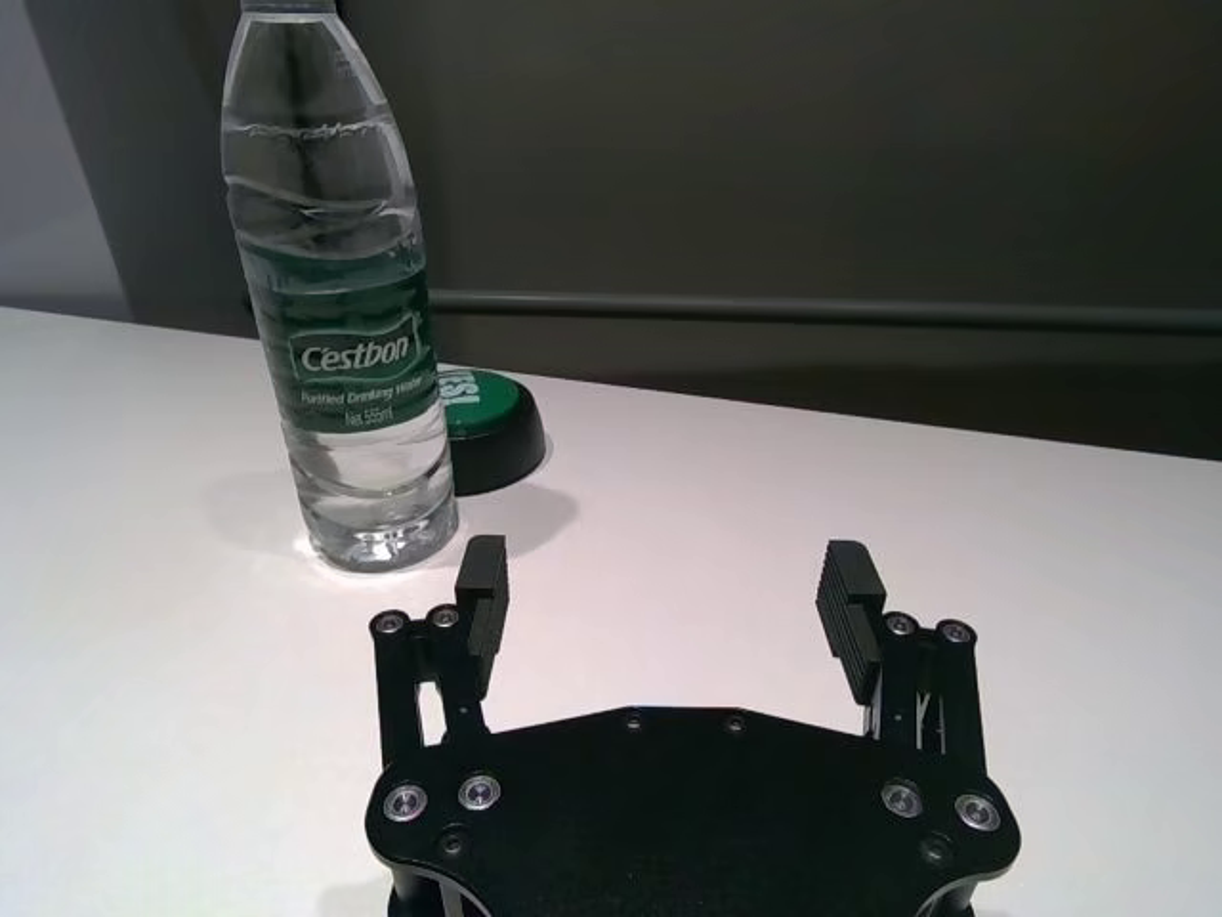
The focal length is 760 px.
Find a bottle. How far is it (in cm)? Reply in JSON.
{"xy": [325, 214], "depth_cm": 23.8}
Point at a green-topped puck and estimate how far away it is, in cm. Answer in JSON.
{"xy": [493, 425], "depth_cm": 36.4}
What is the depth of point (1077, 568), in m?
0.312
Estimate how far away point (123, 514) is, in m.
0.348
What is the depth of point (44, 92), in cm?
51.3
